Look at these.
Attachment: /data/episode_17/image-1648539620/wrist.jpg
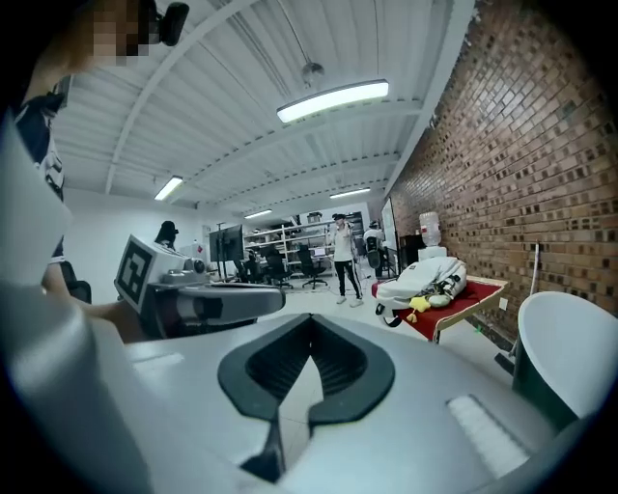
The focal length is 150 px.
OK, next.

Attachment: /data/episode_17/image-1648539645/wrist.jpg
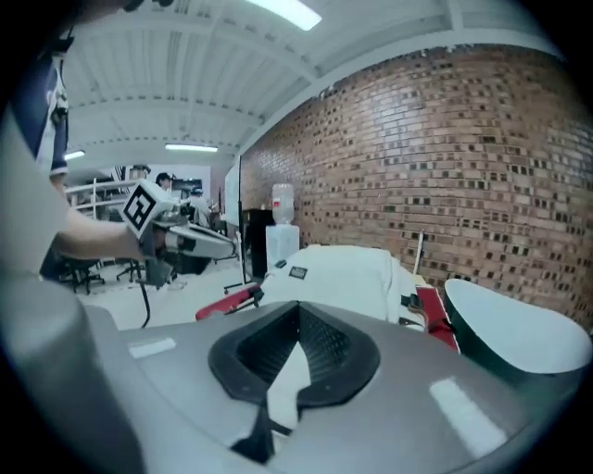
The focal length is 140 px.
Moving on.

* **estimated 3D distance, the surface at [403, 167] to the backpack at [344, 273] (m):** 0.98
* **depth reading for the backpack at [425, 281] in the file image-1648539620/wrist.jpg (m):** 0.57
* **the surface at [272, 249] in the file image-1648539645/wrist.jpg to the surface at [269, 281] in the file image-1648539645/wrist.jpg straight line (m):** 1.18
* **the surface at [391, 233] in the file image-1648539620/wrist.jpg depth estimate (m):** 2.39
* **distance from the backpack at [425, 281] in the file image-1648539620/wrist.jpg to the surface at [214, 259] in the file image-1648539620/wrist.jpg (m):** 3.39
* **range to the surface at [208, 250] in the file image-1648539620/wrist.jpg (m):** 3.49
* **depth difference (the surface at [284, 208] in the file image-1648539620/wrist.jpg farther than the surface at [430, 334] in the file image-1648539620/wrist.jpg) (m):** 4.25
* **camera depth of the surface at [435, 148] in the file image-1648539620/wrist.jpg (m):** 1.31
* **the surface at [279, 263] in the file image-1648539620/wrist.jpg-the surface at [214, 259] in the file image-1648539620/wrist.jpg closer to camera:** surface at [214, 259] in the file image-1648539620/wrist.jpg
